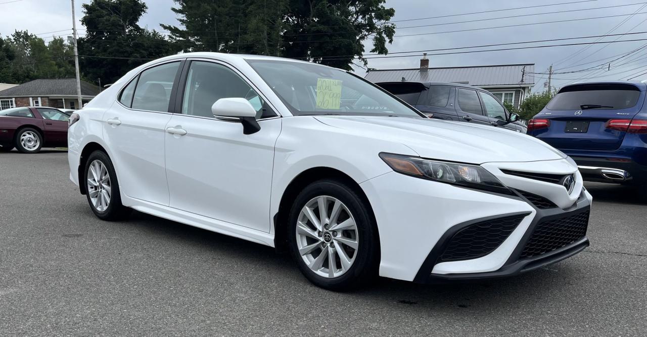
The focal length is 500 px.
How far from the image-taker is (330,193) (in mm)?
3023

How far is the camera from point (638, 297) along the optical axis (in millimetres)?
3131

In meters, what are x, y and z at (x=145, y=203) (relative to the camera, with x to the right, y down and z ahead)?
(-1.55, 0.30, 4.40)

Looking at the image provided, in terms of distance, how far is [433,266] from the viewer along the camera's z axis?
267 cm

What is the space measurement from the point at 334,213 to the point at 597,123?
4841mm

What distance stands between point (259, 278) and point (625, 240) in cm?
340

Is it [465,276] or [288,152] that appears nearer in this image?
[465,276]

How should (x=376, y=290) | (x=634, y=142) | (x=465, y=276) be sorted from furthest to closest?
(x=634, y=142) > (x=376, y=290) > (x=465, y=276)

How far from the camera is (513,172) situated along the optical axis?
2.73m

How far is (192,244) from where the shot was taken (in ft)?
13.9

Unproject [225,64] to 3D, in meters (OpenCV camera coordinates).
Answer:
(-0.77, -0.82, 3.94)

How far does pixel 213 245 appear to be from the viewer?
4.22 meters

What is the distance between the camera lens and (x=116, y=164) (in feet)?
15.3

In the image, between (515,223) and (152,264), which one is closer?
(515,223)

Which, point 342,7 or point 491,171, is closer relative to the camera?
point 491,171

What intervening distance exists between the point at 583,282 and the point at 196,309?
2.52m

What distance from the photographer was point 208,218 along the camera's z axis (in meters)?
3.80

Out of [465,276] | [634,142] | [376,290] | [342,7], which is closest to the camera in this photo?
[465,276]

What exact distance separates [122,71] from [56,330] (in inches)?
2601

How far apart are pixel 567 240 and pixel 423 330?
1139 mm

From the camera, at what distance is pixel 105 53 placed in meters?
62.8

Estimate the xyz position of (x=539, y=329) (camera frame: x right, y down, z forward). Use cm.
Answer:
(113, 84, 264)

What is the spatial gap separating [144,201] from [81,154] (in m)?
1.27
